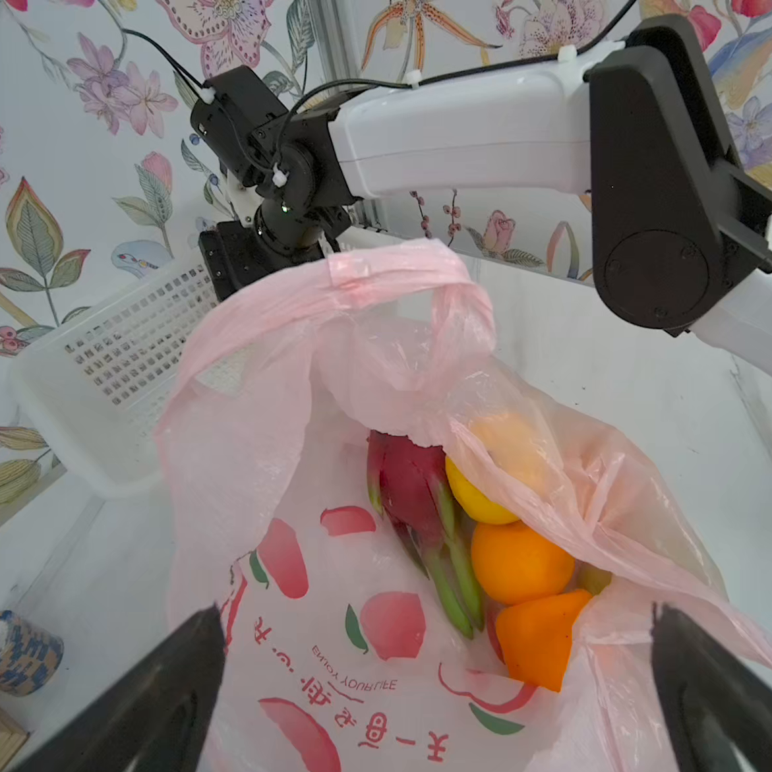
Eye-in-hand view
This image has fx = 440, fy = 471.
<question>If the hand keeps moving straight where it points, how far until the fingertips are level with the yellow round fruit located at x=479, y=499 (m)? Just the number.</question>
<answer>0.172</answer>
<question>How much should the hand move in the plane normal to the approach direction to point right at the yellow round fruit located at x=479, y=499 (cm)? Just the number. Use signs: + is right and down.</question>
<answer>2.8, 11.1</answer>
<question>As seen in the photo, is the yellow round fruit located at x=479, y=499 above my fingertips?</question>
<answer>yes</answer>
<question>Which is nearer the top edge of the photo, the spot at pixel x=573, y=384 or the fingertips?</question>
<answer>the spot at pixel x=573, y=384</answer>
